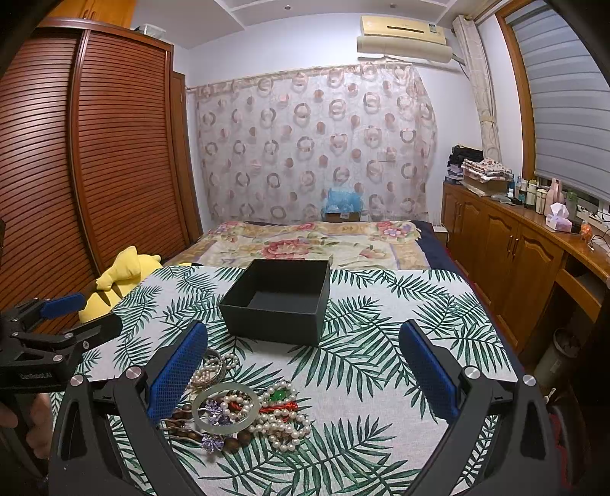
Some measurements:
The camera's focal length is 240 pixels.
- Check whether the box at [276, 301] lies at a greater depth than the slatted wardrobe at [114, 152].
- no
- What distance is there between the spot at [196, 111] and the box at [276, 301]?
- I'd say 245.5 centimetres.
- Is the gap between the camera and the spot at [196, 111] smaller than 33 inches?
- no
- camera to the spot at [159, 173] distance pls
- About 112.1 centimetres from the camera.
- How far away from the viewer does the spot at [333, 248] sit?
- Close to 124.3 centimetres.
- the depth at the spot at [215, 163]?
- Somewhere near 214.4 centimetres.
